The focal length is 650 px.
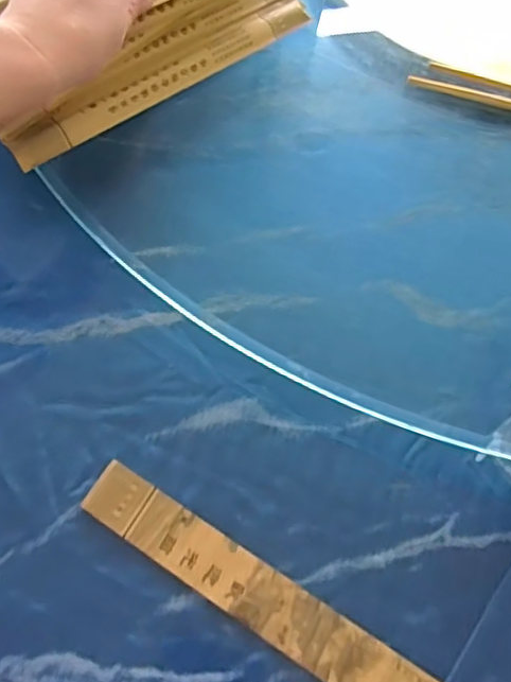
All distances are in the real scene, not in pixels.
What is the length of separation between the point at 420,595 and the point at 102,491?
0.599 feet

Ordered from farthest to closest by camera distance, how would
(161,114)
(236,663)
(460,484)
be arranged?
(161,114)
(460,484)
(236,663)

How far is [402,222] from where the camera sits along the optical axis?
0.451 m

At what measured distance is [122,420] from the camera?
393 mm

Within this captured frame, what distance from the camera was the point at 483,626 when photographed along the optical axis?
14.57 inches

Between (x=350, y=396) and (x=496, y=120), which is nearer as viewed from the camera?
(x=350, y=396)

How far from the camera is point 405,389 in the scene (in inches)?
16.19

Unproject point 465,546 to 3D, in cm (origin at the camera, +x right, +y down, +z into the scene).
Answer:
(11.7, 11.3, 38.6)

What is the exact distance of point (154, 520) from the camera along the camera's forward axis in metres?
0.371

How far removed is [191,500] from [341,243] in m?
0.198

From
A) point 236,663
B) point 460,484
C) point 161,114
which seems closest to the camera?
point 236,663

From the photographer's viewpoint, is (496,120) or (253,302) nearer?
(253,302)

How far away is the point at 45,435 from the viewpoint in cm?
38.7

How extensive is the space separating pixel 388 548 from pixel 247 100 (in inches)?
12.61

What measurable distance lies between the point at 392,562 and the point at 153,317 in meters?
0.203

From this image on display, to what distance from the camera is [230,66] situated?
0.474 meters

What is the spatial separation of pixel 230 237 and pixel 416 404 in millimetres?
164

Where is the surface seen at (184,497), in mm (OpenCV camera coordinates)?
(-40, 87, 378)

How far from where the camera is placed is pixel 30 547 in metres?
0.363

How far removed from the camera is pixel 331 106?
48.0 centimetres

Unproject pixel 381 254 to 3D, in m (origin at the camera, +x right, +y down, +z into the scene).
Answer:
(0.086, -0.061, 0.446)

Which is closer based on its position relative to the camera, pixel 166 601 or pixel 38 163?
pixel 166 601

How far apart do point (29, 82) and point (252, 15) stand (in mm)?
229
